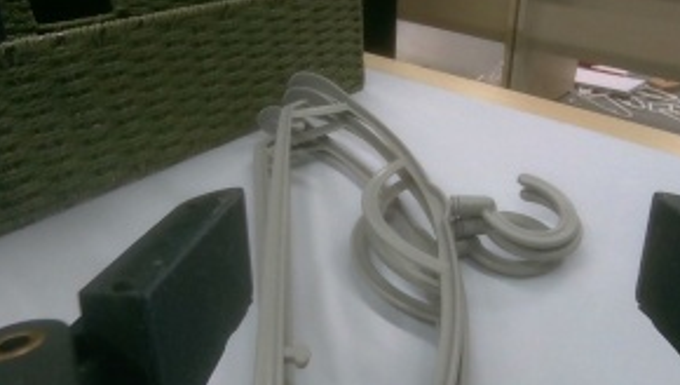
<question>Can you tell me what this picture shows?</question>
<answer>Grey plastic clothes hangers lie stacked on a white surface beside a green woven basket, with dark gripper fingers at the edges of the view.</answer>
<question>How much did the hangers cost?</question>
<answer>Can't tell from the photo.</answer>
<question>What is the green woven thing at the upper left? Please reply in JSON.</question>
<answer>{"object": "basket"}</answer>
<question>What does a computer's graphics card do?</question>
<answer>It processes and produces the images shown on the screen.</answer>
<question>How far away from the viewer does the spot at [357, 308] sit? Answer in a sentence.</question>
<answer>From the lens, the spot at [357, 308] is about 28.4 cm away.</answer>
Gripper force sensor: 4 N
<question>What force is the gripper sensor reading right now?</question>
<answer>4 N</answer>
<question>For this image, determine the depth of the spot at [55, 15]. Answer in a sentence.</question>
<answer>The photo places the spot at [55, 15] at a depth of 59.5 cm.</answer>
